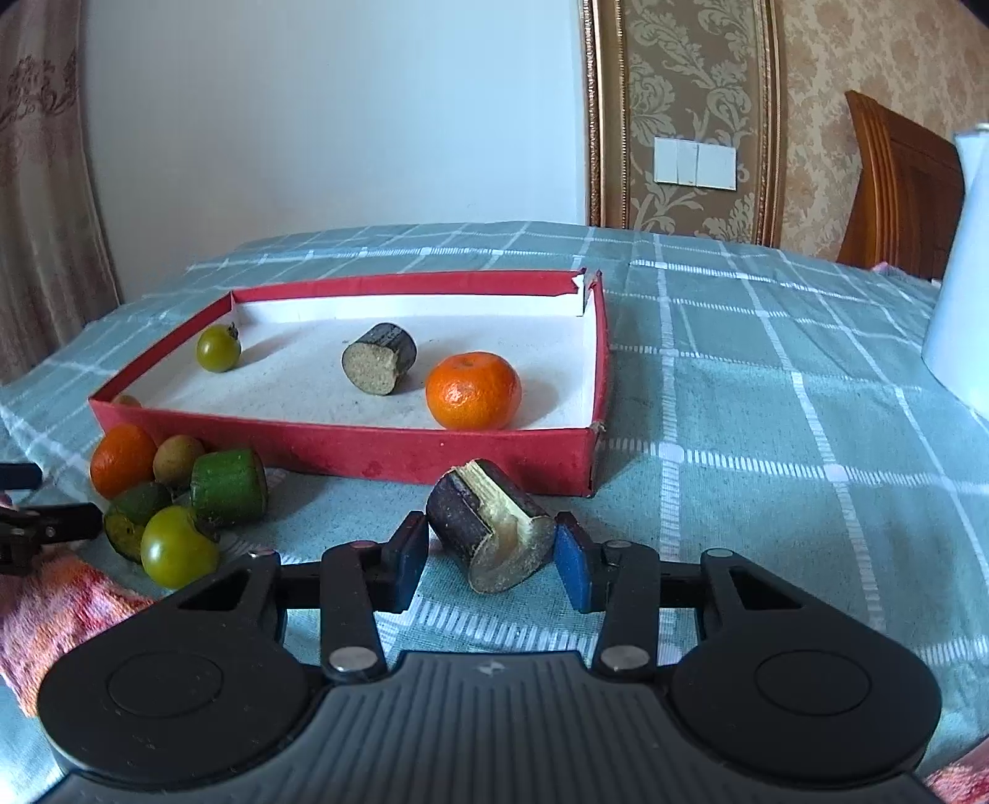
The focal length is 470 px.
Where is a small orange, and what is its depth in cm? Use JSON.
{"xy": [471, 389], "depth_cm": 20.7}
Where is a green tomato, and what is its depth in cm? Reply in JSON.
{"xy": [177, 554], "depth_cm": 13.7}
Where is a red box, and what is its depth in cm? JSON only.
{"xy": [290, 403], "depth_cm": 25.9}
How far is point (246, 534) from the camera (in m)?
0.176
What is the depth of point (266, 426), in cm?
18.7
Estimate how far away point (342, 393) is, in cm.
26.4
